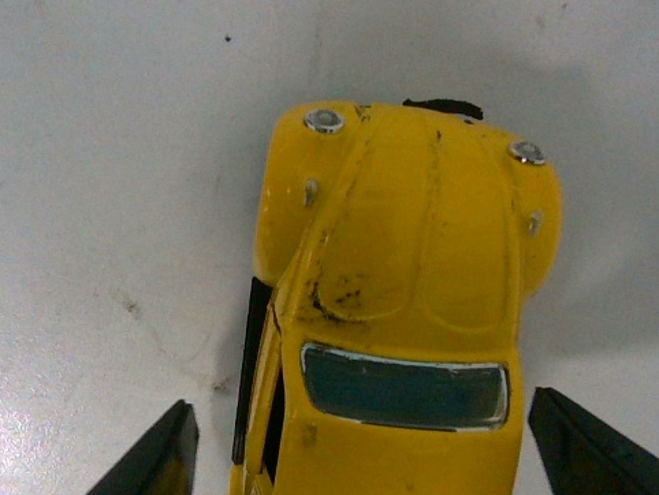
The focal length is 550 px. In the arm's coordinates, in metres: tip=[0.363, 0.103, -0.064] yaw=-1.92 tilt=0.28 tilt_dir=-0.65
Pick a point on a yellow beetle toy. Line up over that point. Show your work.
Yellow beetle toy: at (399, 361)
Where the gripper would land: (338, 406)
Offset right in the picture ≈ 0.006 m
Offset up in the picture ≈ 0.016 m
Picture right, in the arm's axes = (cos(yaw), sin(yaw)) = (cos(-1.92), sin(-1.92)) = (-0.342, -0.940)
Picture up, in the arm's axes = (-sin(yaw), cos(yaw)) = (0.940, -0.342)
Move = offset right * picture right + offset up * picture up = 0.006 * (-0.342, -0.940) + 0.016 * (0.940, -0.342) = (0.013, -0.011) m
Goal = tip + move = (0.363, 0.103) + (0.013, -0.011) = (0.376, 0.092) m
Distance to move = sqrt(0.013^2 + (-0.011)^2) = 0.017 m
Already lined up (within 0.02 m)? 0.017 < 0.02, so yes
